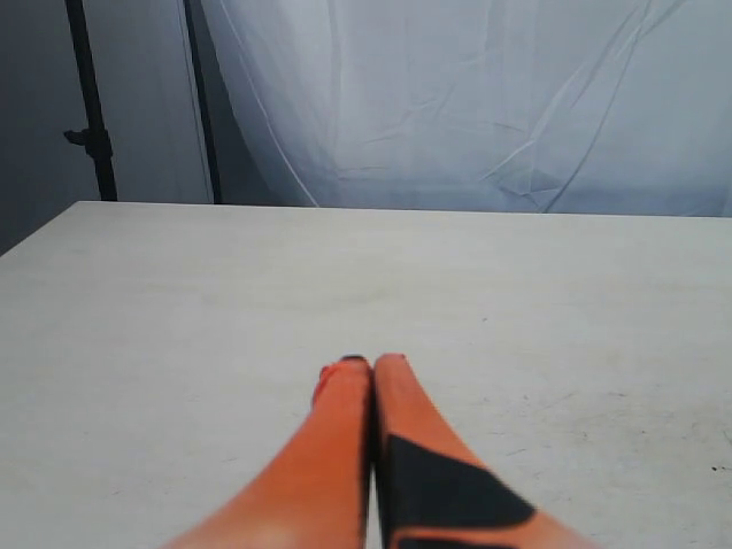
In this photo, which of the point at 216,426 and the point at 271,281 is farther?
the point at 271,281

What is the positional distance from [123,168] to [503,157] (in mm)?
637

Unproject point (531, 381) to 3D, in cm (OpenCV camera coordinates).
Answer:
(12.0, 7.8, 41.6)

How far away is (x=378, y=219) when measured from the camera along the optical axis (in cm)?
65.9

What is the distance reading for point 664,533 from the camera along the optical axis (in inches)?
12.33

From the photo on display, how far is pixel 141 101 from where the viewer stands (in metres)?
0.909

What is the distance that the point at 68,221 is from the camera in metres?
0.666

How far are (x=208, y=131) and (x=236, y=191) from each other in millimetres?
107

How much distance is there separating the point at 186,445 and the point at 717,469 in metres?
0.326

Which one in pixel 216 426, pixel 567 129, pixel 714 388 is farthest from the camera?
pixel 567 129

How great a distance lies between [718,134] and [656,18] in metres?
0.162

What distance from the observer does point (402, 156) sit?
0.713 metres

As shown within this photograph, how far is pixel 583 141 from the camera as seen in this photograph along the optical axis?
0.696m

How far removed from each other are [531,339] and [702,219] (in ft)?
1.163

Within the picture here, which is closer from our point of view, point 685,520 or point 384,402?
point 384,402

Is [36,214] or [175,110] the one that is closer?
[175,110]

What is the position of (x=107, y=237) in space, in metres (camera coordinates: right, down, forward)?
(-0.285, -0.041, 0.626)

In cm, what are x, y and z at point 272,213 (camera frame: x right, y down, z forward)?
(-11.3, -7.4, 68.0)

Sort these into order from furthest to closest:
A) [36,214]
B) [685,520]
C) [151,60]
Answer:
[36,214] > [151,60] > [685,520]

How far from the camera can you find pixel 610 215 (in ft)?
2.217

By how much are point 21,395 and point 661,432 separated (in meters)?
0.437

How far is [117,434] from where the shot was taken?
376 mm

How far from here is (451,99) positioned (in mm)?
678
